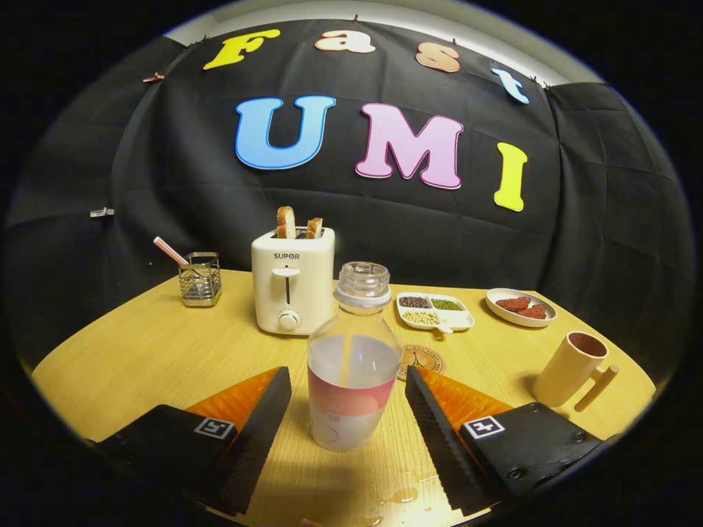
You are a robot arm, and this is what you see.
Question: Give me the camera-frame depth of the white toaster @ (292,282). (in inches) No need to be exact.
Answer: 13 in.

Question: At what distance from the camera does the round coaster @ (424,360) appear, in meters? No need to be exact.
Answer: 0.31 m.

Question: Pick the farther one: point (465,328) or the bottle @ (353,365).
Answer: Point (465,328).

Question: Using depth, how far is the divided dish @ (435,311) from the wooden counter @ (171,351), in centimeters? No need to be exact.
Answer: 49 cm.

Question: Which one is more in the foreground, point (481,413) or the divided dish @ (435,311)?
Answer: Point (481,413).

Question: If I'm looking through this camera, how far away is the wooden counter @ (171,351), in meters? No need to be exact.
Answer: 0.26 m.

